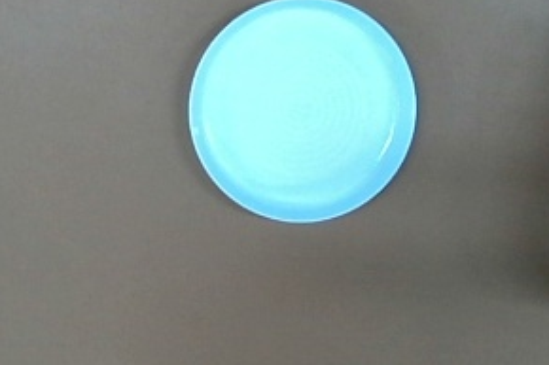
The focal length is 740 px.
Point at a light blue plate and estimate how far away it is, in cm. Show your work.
Position in the image: (305, 89)
Endpoints: (190, 109), (415, 109)
Span in the image = 415 - 190 = 225 px
True span ≈ 18.5 cm
Distance = focal length * true span / span in the image = 740 * 18.5 / 225 = 60.8 cm
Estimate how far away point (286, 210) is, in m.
0.620
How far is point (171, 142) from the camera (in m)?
0.625
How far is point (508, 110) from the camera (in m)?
0.619
